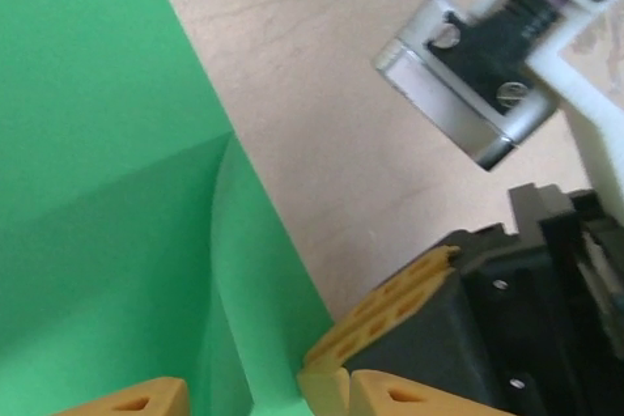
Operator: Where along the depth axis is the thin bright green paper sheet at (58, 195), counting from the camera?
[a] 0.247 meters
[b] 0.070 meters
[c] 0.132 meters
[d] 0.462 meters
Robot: [c] 0.132 meters
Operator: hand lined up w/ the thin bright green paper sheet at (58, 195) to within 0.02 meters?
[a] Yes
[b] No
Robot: [b] No
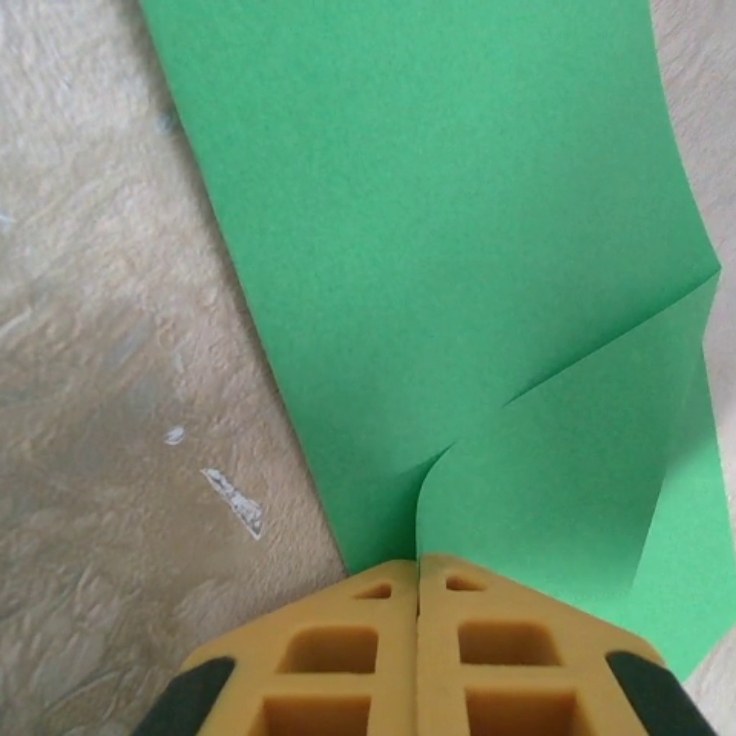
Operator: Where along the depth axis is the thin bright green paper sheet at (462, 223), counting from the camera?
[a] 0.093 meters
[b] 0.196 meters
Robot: [a] 0.093 meters
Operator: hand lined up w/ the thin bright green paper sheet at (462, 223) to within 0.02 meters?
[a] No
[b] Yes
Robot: [a] No
